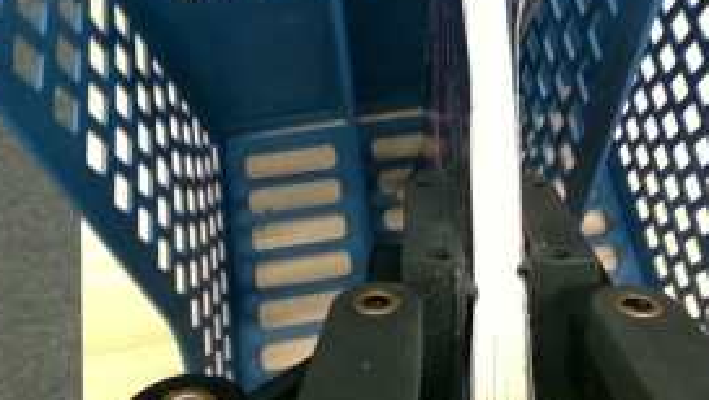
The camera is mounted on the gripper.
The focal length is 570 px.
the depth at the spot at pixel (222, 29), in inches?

11.1 inches

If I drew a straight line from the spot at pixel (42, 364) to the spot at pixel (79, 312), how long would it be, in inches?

3.5 inches

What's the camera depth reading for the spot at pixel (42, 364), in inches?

37.3 inches

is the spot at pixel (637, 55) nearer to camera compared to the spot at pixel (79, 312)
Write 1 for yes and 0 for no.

1

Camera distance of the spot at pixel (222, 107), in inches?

13.7 inches

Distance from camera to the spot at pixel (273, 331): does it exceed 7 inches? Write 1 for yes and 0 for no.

1

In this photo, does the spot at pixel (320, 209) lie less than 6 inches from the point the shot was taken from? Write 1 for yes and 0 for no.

0

